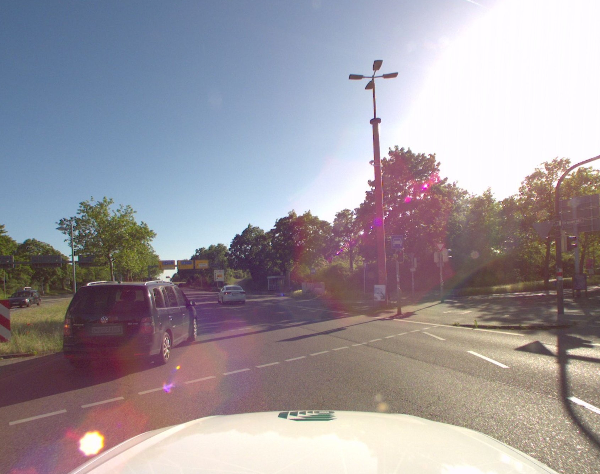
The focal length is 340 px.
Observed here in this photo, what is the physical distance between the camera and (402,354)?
6.67 metres

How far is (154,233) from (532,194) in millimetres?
41739

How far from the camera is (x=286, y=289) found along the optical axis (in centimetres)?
5127

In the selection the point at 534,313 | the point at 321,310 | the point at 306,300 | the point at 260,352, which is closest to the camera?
the point at 260,352

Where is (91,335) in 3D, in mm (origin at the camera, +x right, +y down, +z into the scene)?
(-3297, 1543, 5309)

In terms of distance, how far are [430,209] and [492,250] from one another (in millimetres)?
16654

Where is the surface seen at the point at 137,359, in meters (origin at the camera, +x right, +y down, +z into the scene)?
(-2.64, 1.95, 5.39)

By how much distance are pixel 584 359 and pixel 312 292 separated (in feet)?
87.0

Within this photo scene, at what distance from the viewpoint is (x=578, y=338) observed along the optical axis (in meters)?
7.75

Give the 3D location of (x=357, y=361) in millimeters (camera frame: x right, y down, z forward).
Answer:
(1083, 2320, 6263)

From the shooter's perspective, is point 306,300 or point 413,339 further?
point 306,300

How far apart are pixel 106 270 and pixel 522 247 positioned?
57.2 meters

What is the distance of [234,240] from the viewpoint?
64.2m

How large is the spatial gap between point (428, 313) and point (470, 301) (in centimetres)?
547

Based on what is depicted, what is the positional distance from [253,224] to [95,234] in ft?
116

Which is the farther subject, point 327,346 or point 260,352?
point 327,346

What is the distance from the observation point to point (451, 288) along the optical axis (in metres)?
31.6

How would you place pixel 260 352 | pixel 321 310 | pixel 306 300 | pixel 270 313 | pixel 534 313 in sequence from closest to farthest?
pixel 260 352
pixel 534 313
pixel 270 313
pixel 321 310
pixel 306 300

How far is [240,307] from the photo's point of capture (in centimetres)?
2113

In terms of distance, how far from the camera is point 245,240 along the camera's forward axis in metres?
62.2

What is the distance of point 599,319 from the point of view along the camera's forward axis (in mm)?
10394

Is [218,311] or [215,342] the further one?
[218,311]

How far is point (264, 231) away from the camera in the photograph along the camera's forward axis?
228 ft
